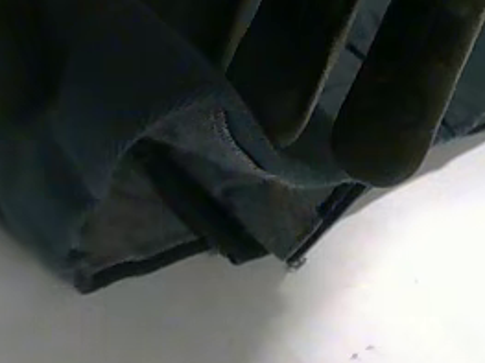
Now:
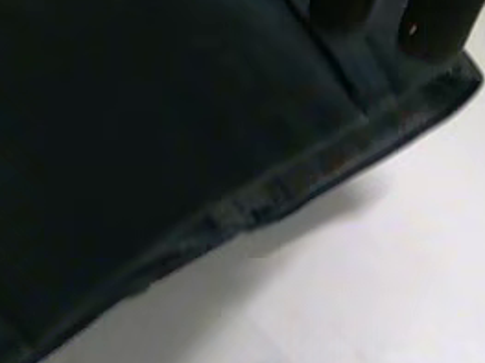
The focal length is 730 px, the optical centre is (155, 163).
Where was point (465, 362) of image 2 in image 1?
out of view
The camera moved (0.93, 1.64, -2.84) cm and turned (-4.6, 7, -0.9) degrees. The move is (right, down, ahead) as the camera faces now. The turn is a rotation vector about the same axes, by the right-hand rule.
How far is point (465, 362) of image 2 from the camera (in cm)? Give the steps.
Same point in image 1: out of view, so can't triangulate
Depth ≈ 24.7 cm
